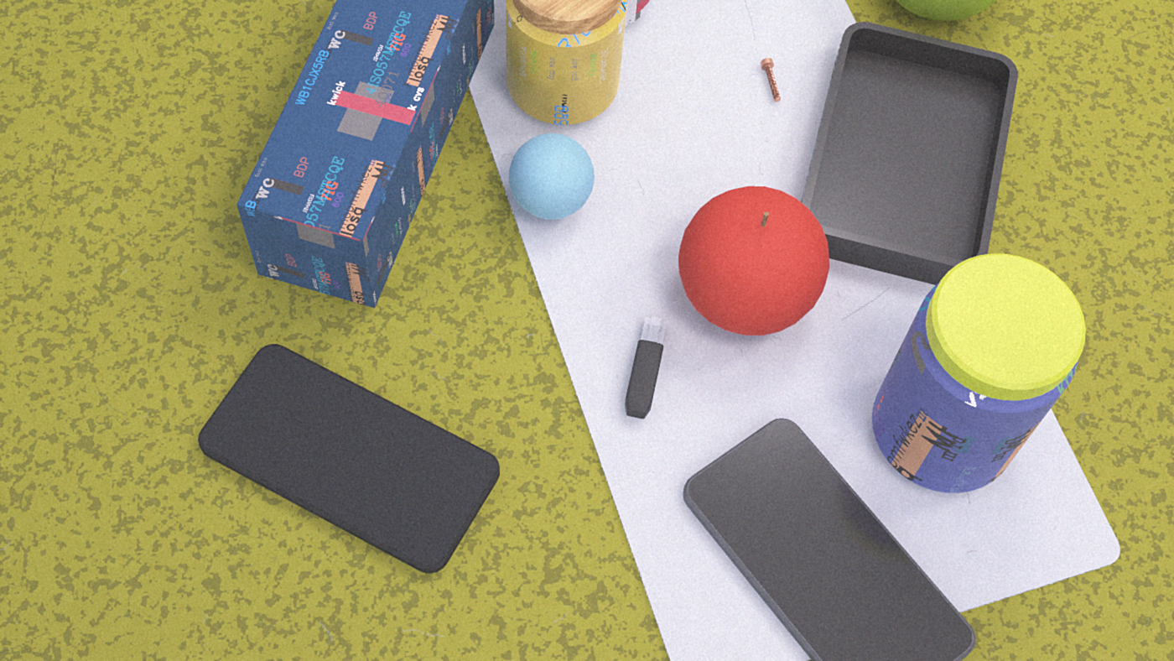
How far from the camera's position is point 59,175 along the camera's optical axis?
0.83 meters

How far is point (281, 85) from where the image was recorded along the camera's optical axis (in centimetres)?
86.6

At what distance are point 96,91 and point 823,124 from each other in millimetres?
411

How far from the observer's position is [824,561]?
735 mm

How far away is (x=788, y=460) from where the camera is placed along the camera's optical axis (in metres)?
0.76

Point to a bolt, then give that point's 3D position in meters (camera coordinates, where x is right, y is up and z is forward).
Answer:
(768, 69), at (0.105, 0.151, 0.876)

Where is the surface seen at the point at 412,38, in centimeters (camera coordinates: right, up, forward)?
(-9.2, 15.4, 79.4)

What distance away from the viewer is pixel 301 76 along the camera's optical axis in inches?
30.70

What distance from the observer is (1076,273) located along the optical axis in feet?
2.72

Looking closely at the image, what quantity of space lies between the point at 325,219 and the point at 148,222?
136 mm

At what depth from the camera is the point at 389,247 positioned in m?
0.79

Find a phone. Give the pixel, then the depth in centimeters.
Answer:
(822, 554), 73.7 centimeters

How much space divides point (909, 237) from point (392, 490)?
0.31 metres

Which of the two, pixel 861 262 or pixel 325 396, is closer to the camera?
pixel 325 396

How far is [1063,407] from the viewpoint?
79.1cm

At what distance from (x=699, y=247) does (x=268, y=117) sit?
0.880 ft

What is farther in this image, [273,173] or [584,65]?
[584,65]

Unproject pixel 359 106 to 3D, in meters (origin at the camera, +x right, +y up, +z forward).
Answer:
(-0.116, 0.114, 0.773)
